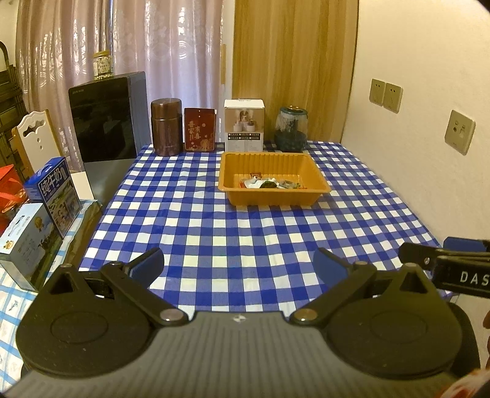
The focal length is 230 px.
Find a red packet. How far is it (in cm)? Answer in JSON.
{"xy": [199, 120], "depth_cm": 75.5}
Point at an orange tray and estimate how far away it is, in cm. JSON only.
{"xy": [296, 167], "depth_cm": 70.2}
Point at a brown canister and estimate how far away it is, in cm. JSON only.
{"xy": [167, 130], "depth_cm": 74.3}
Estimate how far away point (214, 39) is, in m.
1.34
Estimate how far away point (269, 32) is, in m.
0.68
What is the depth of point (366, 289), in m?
0.07
